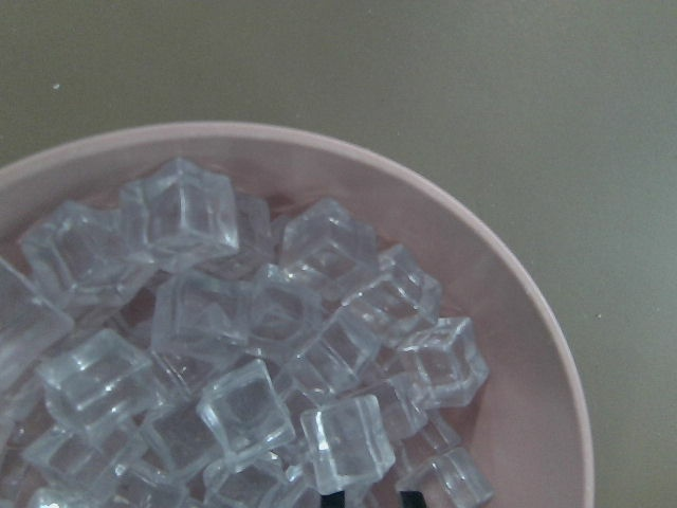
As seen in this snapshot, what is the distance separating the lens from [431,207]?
0.13m

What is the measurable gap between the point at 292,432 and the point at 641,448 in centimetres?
22.9

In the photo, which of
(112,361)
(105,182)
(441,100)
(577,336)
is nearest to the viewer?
(105,182)

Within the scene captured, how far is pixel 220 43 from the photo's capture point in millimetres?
204

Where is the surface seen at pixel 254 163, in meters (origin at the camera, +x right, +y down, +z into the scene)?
(-0.022, -0.025, 0.129)

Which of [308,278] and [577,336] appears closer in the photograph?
[308,278]

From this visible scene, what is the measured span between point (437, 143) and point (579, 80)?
9.2 cm

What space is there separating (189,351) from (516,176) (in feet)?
0.60

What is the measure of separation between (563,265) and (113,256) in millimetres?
221

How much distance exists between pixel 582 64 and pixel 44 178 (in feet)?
0.85

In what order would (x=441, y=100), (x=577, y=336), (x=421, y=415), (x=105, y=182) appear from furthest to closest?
(x=577, y=336) → (x=441, y=100) → (x=421, y=415) → (x=105, y=182)

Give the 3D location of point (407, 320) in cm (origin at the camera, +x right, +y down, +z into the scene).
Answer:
(2.2, 2.1, 16.0)

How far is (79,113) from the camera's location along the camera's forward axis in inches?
7.44

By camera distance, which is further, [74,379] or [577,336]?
[577,336]

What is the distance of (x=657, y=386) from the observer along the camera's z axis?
281 mm

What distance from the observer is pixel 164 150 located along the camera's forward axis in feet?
0.37

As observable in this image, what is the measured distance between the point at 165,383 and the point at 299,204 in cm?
6.8

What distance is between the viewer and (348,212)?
14.9cm

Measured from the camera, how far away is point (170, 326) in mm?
146

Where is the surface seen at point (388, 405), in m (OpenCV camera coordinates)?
(0.017, 0.050, 0.165)

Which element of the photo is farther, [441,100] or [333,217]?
[441,100]

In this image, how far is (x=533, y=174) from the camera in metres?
0.25

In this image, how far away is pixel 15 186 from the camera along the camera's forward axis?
10.0cm
